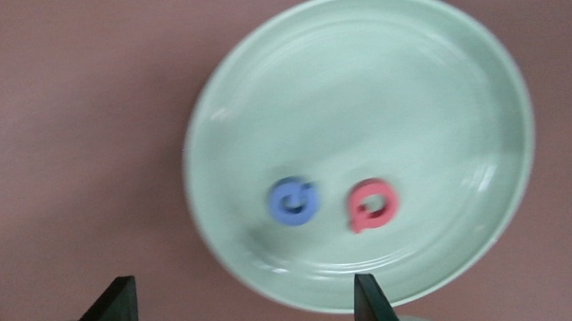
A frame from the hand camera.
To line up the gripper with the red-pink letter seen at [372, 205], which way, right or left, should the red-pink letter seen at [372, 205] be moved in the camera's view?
left

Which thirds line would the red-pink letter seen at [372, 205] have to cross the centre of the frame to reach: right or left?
left

